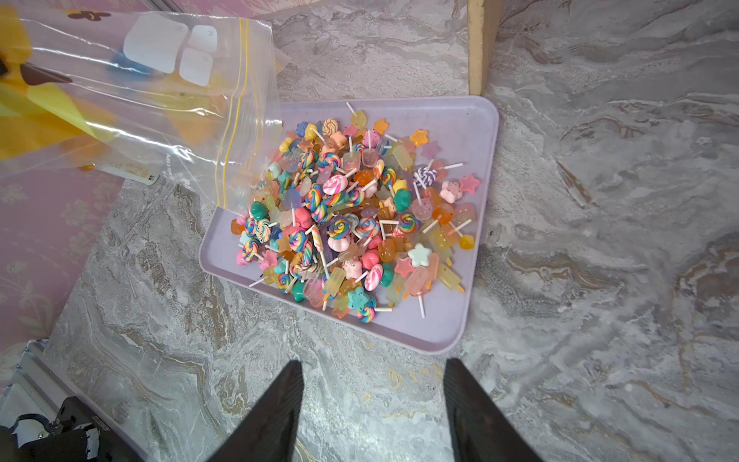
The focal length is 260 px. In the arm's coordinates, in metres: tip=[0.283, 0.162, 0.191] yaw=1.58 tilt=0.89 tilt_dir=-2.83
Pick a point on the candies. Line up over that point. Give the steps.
Candies: pixel (352, 215)
Going straight down, the gripper lands at: (432, 351)
Gap right in the image ≈ -0.076 m
Gap up in the image ≈ 0.130 m
Image right, in the arm's axes = (cos(yaw), sin(yaw)) = (cos(1.58), sin(1.58)) = (-0.009, 1.000)
Image up, in the arm's axes = (-sin(yaw), cos(yaw)) = (-1.000, -0.009)
Move = gap right · image right + gap up · image up = -0.076 · (-0.009, 1.000) + 0.130 · (-1.000, -0.009) = (-0.129, -0.077) m
Goal = tip + move = (0.283, 0.162) + (-0.129, -0.077) = (0.154, 0.085) m
Length of the move = √((-0.129)² + (-0.077)²) = 0.150 m
Lined up to begin with (within 0.02 m)? 0.150 ≥ 0.02, so no
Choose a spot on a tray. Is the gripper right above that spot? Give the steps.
Tray: pixel (432, 324)
Going straight down, the gripper lands at: (432, 351)
Gap right in the image ≈ 0.000 m
Gap up in the image ≈ 0.022 m
Image right, in the arm's axes = (cos(yaw), sin(yaw)) = (cos(1.58), sin(1.58)) = (-0.009, 1.000)
Image up, in the arm's axes = (-sin(yaw), cos(yaw)) = (-1.000, -0.009)
Move = gap right · image right + gap up · image up = 0.000 · (-0.009, 1.000) + 0.022 · (-1.000, -0.009) = (-0.022, 0.000) m
Goal = tip + move = (0.283, 0.162) + (-0.022, 0.000) = (0.261, 0.162) m
Length of the move = √((-0.022)² + 0.000²) = 0.022 m
Lined up (within 0.02 m)? 0.022 ≥ 0.02, so no
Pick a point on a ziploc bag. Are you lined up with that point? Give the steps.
Ziploc bag: pixel (139, 100)
Going straight down, the gripper lands at: (432, 351)
Gap right in the image ≈ -0.169 m
Gap up in the image ≈ 0.157 m
Image right, in the arm's axes = (cos(yaw), sin(yaw)) = (cos(1.58), sin(1.58)) = (-0.009, 1.000)
Image up, in the arm's axes = (-sin(yaw), cos(yaw)) = (-1.000, -0.009)
Move = gap right · image right + gap up · image up = -0.169 · (-0.009, 1.000) + 0.157 · (-1.000, -0.009) = (-0.155, -0.170) m
Goal = tip + move = (0.283, 0.162) + (-0.155, -0.170) = (0.128, -0.008) m
Length of the move = √((-0.155)² + (-0.170)²) = 0.230 m
Lined up (within 0.02 m)? 0.230 ≥ 0.02, so no
